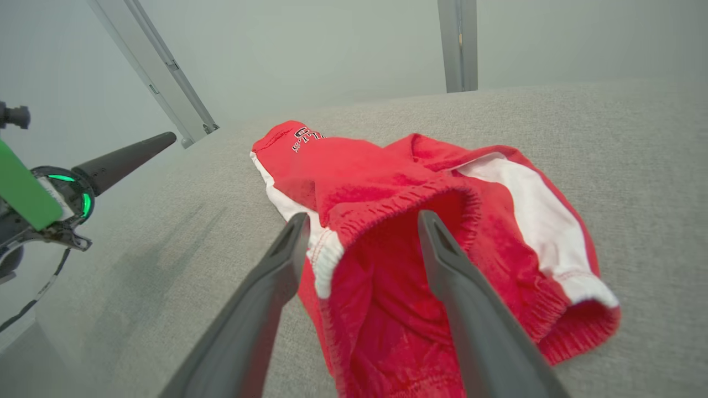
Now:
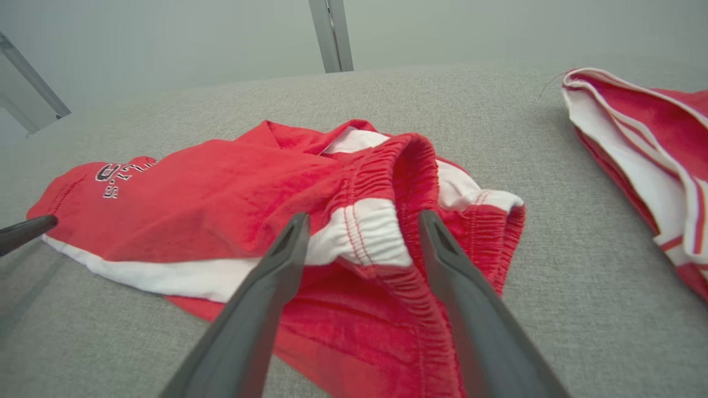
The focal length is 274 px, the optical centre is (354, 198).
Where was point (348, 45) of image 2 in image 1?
[477, 59]
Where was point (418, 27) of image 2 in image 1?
[566, 37]
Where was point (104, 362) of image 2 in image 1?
[298, 383]
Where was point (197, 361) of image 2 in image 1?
on the gripper
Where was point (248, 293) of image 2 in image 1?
on the gripper
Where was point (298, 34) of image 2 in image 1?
[424, 51]
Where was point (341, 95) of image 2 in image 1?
[504, 118]
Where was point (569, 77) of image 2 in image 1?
out of view
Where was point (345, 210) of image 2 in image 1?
moved
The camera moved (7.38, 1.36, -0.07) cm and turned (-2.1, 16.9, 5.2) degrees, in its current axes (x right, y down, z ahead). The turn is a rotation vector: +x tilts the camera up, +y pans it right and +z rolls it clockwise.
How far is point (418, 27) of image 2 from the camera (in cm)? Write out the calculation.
Match in image 1: (566, 37)
Lens distortion: too large to triangulate
Depth ≈ 59.5 cm
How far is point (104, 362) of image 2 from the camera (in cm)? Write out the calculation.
Match in image 1: (298, 383)
Lens distortion: too large to triangulate
Depth ≈ 14.7 cm
